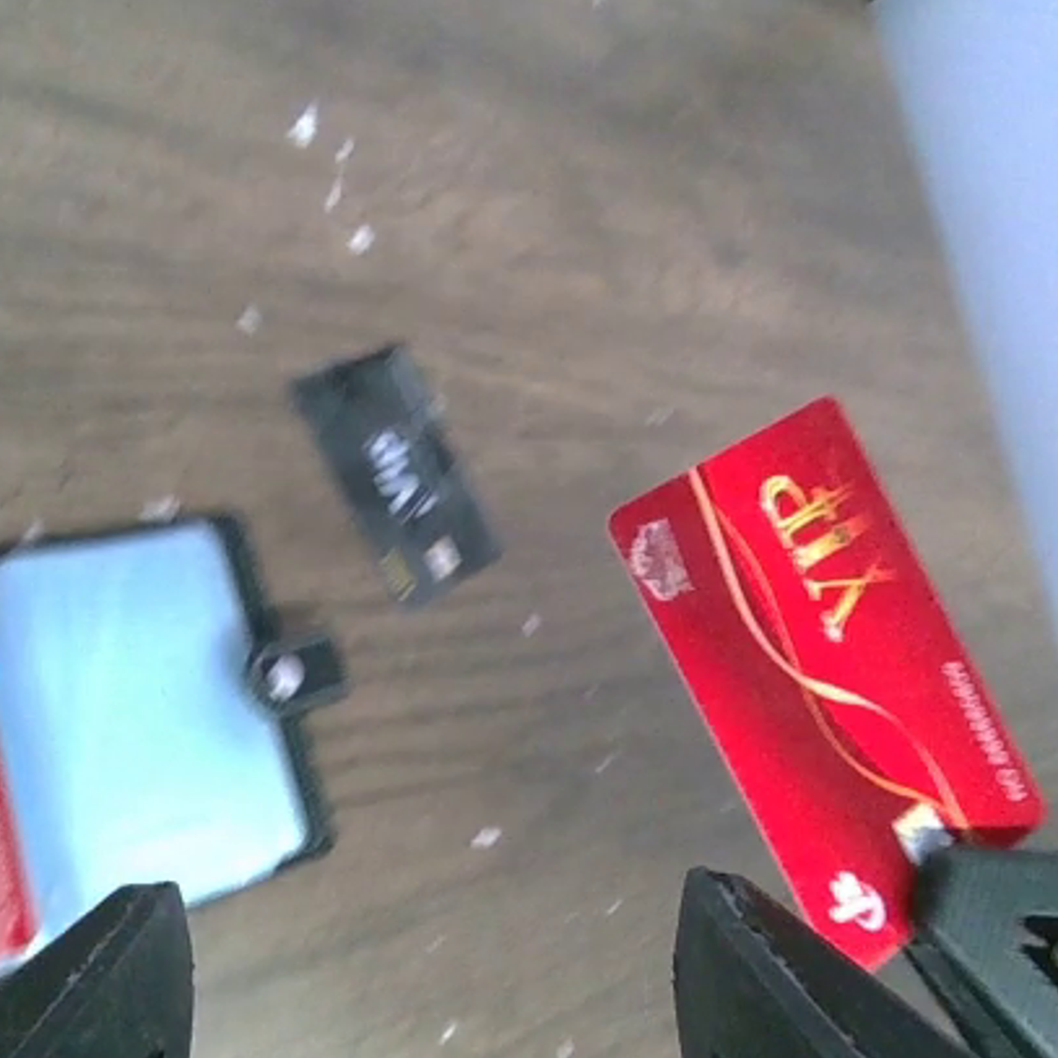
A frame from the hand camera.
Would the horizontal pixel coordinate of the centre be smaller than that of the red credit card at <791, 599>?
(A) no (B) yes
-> (B) yes
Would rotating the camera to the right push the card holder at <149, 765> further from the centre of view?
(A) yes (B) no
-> (A) yes
